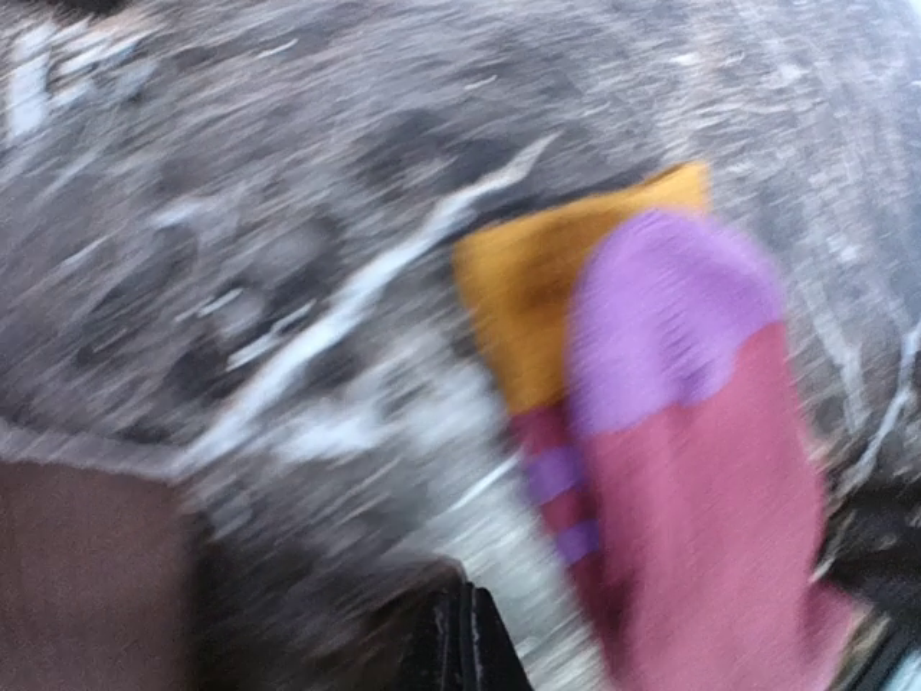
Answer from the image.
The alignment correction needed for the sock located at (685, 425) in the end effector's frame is 49 mm to the right and 29 mm up.
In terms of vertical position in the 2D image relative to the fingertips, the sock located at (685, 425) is further up.
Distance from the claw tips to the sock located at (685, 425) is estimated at 61 mm.
